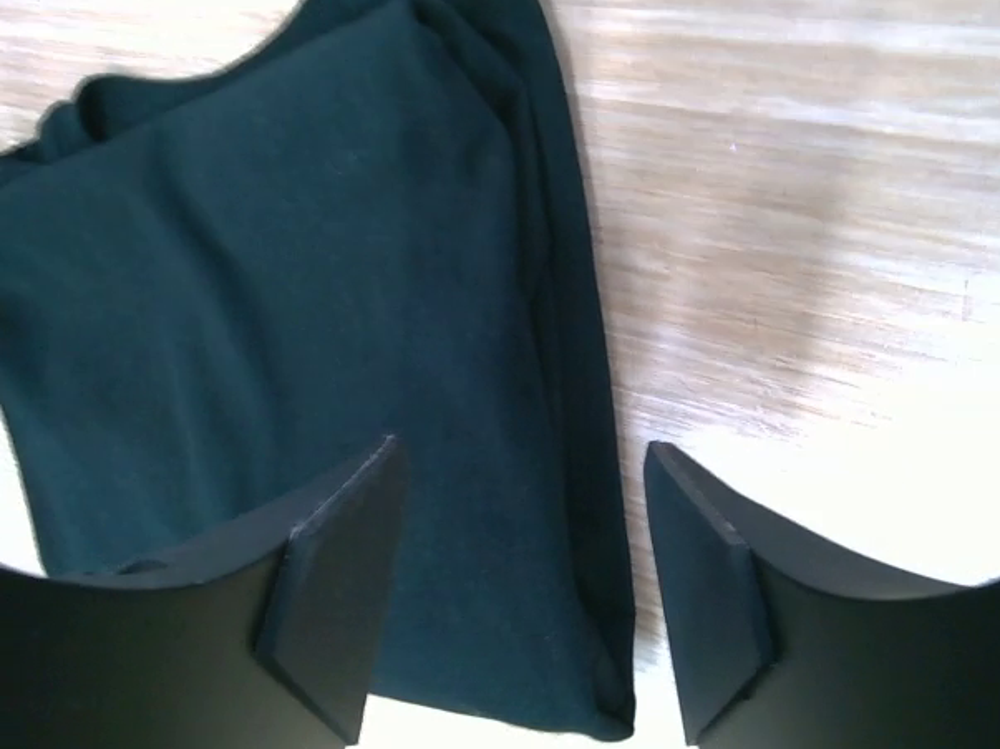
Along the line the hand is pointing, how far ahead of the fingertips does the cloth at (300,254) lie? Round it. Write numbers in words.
Nine centimetres.
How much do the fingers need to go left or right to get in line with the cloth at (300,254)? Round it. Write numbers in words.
Left seven centimetres.
